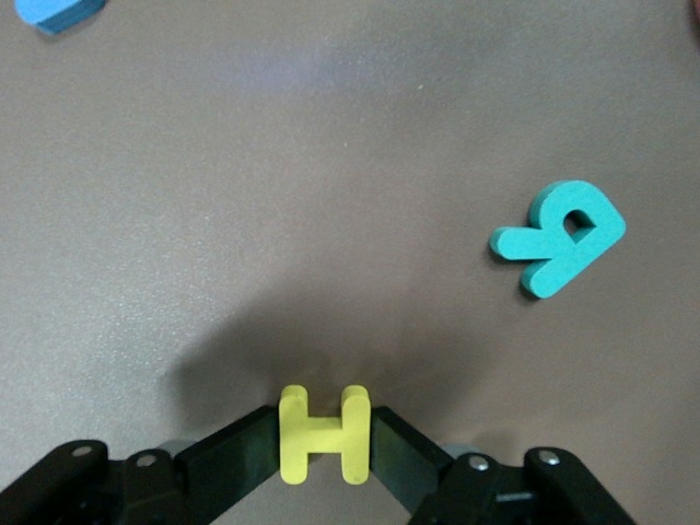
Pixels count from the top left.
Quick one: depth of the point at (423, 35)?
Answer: ~12.3cm.
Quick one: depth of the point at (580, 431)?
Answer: ~14.4cm.
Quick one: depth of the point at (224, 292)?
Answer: ~13.5cm.
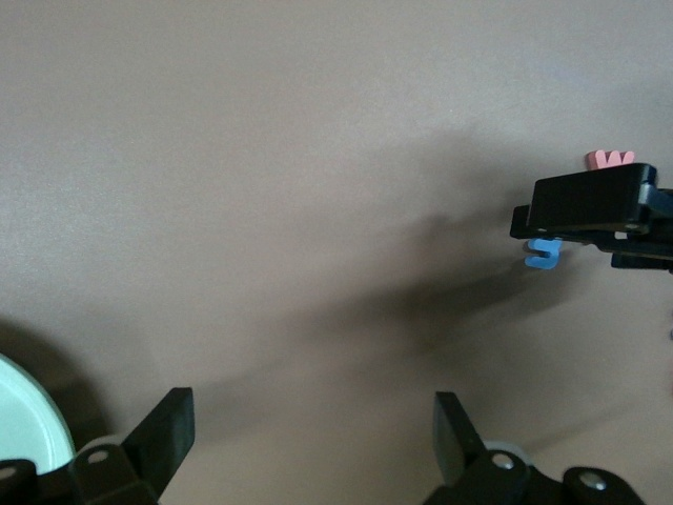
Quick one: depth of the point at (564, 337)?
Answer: ~33.8cm.
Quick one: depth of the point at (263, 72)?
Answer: ~27.1cm.
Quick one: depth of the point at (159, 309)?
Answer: ~27.2cm.
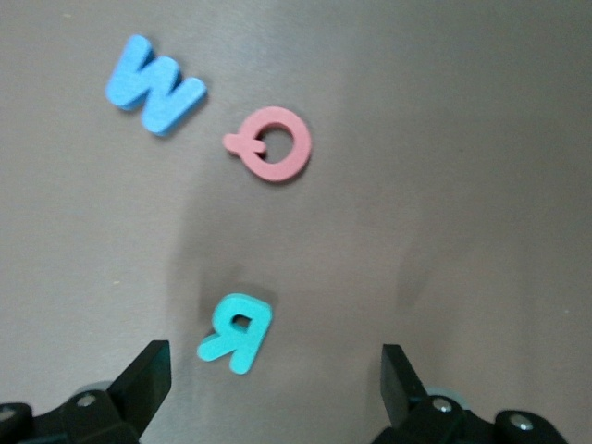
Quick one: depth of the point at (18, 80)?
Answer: ~16.1cm.
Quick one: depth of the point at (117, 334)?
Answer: ~17.0cm.
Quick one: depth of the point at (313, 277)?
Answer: ~17.2cm.
